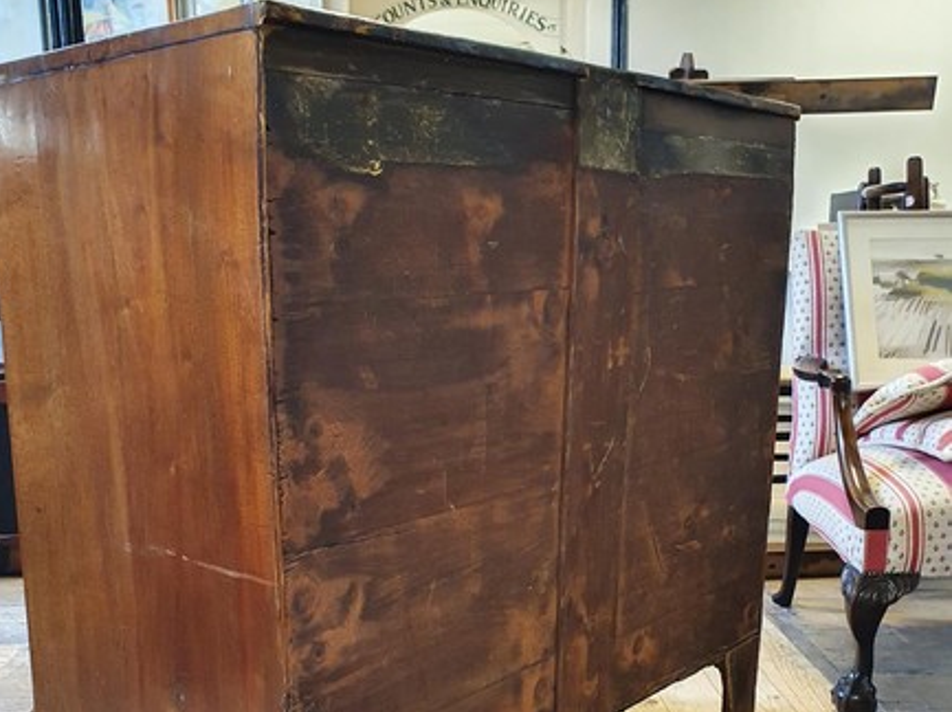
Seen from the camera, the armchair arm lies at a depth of 3.07m.
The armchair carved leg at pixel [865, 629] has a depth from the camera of 3.03m.
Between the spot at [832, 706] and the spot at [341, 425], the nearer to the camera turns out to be the spot at [341, 425].
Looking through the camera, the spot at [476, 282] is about 2.20m away.
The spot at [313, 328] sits 2.04m from the camera.
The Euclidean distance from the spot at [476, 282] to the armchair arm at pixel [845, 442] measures 1.15m.
